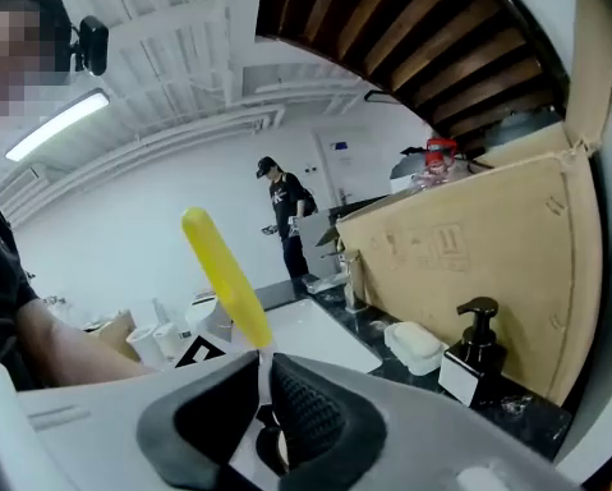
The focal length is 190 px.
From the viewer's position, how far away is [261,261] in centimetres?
246.4

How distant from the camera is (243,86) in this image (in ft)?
5.496

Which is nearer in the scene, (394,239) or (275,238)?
(394,239)

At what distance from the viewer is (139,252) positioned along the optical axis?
6.353 feet

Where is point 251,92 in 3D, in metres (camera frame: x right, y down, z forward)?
(-0.535, -1.727, 1.812)

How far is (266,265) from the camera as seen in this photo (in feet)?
8.157

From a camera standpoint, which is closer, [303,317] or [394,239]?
[394,239]

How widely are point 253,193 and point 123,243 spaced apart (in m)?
1.906

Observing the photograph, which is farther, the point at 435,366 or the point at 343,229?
the point at 343,229

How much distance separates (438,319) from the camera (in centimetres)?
30.7

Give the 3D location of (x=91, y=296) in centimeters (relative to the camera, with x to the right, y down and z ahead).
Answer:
(-301.0, 68.4, 165.4)

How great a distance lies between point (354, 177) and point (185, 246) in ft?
8.467

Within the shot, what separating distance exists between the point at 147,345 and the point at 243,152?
8.822 ft

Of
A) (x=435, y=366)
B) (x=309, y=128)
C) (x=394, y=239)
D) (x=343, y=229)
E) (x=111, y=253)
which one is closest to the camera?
(x=435, y=366)

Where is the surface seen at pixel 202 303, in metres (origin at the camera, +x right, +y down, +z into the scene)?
(-1.197, 0.682, 1.979)

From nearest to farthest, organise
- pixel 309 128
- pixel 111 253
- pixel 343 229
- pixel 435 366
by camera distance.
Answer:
pixel 435 366 < pixel 343 229 < pixel 111 253 < pixel 309 128

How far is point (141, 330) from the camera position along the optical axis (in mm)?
1654

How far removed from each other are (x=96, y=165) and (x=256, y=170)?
2.062 m

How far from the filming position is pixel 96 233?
1.704m

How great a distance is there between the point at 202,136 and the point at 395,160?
9.603ft

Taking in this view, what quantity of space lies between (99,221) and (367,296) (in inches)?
126.72

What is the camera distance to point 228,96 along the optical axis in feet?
5.299

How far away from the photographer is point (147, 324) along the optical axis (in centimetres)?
184.4
